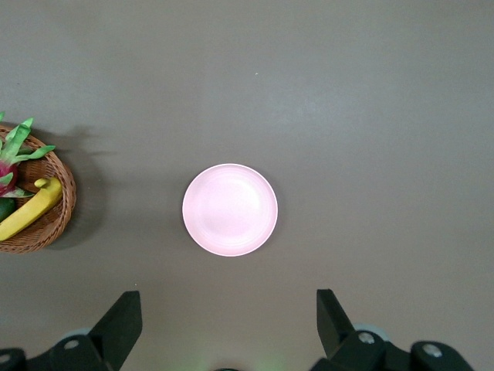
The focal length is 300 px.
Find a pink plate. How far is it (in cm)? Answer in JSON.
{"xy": [230, 205], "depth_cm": 63.5}
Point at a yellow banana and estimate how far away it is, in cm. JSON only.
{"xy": [49, 195], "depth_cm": 57.4}
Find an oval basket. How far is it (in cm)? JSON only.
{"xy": [49, 227], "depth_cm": 61.8}
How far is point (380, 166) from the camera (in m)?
0.63
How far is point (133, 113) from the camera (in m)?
0.61
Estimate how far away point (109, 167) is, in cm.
63.1
